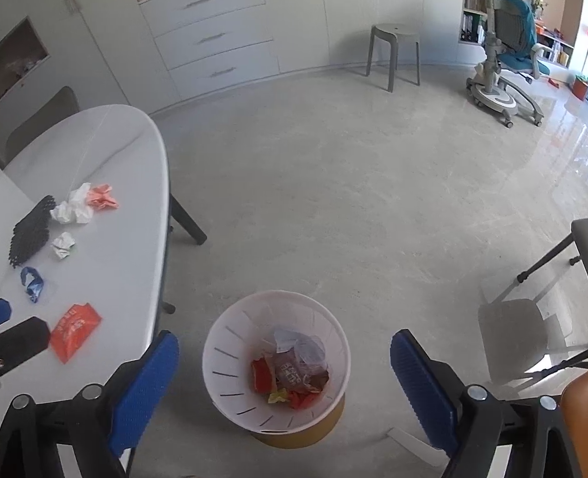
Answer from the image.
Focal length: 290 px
### Where along the depth axis is the spot at (91, 106), counting from the camera in centimeters? Return JSON.
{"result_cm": 169}

### Where along the depth axis is the spot at (205, 356), counting from the camera in centimeters? Return JSON.
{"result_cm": 45}

### Where along the depth axis is the spot at (298, 189), counting from the camera in centimeters? Return JSON.
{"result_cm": 133}

